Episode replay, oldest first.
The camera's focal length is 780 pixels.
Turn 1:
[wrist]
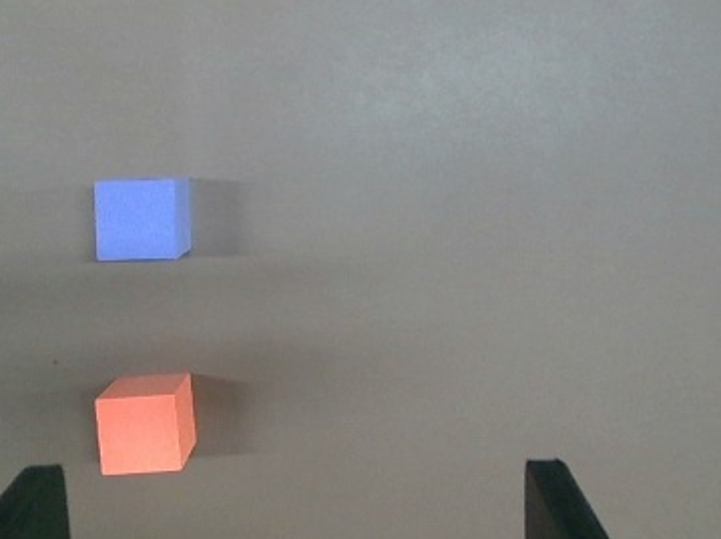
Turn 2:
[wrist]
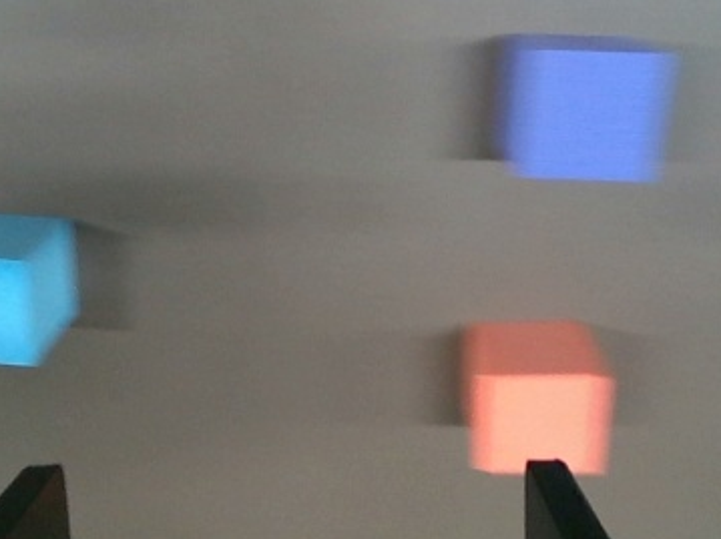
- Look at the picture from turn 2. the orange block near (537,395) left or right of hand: right
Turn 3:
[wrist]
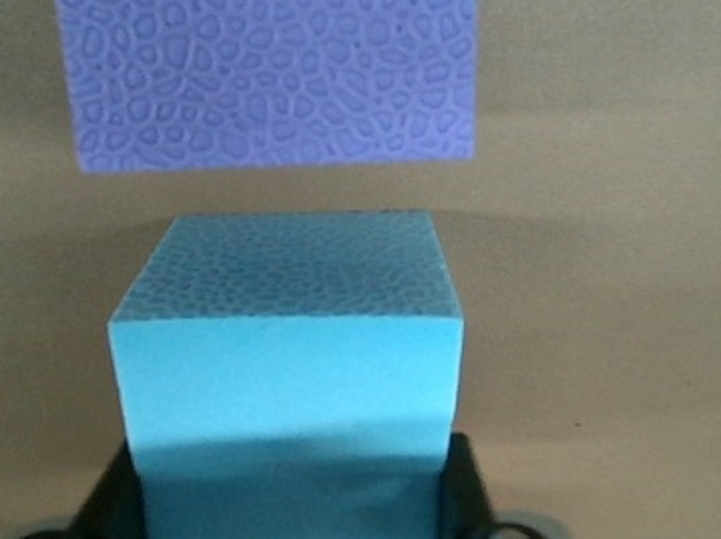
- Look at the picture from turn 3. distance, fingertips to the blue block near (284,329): 1.9 inches
